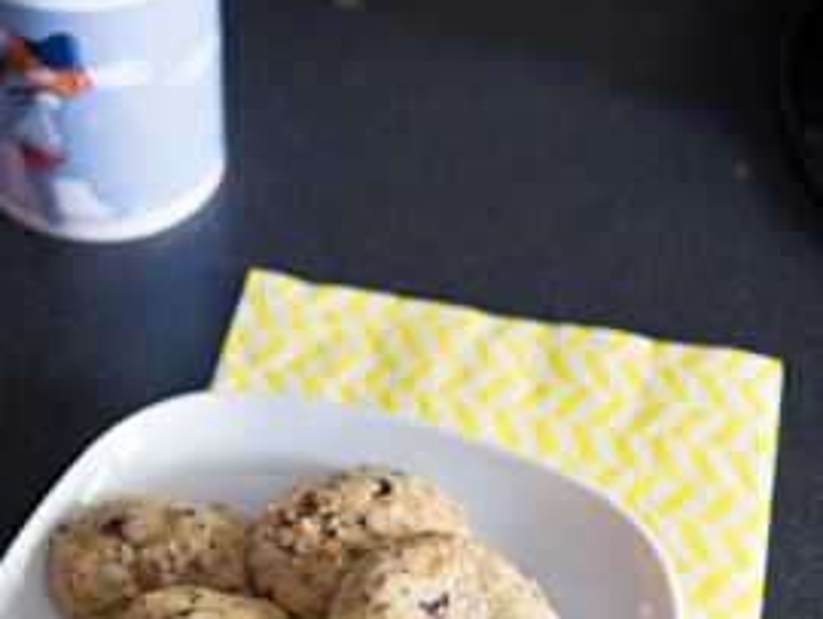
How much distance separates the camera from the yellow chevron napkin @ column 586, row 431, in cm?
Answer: 80.2 cm
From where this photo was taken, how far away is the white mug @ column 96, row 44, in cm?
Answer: 78.2 cm
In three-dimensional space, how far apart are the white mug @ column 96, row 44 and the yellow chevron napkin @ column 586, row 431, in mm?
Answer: 178 mm
